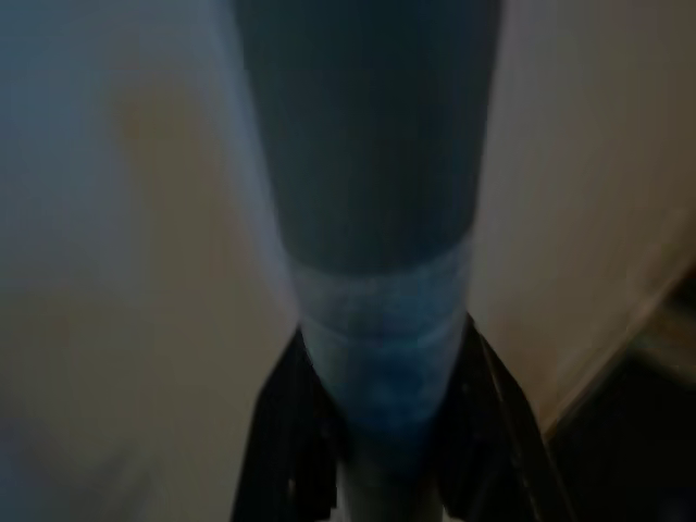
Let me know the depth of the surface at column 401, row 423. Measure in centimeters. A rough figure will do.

7 centimetres.

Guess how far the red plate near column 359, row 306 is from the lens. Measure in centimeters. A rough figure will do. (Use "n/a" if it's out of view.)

n/a

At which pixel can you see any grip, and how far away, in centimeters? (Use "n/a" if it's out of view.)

column 374, row 273, 5 centimetres

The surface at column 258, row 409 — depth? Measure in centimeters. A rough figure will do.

7 centimetres.

